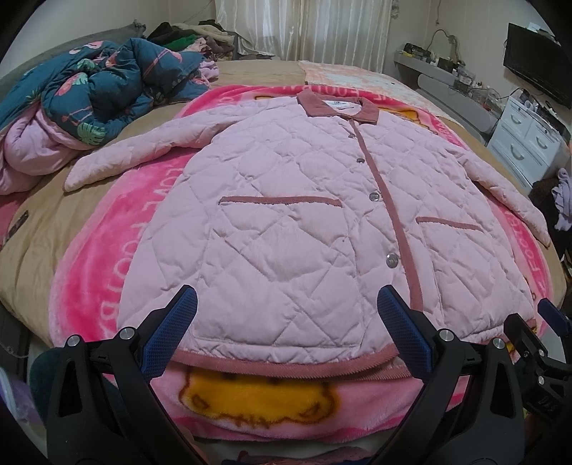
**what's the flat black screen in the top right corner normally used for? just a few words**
watching tv or video

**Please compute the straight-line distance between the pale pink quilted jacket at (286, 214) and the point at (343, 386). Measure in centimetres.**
18.6 cm

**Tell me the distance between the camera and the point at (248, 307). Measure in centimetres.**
17.1 cm

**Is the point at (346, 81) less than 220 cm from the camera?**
Yes

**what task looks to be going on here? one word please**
folding

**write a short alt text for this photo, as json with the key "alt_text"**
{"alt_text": "a pale pink quilted jacket spread out on a bed, with black gripper fingers in the foreground"}

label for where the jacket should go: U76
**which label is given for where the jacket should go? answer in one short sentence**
the jacket should go to U76.

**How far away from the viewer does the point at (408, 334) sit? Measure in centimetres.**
7.3 cm

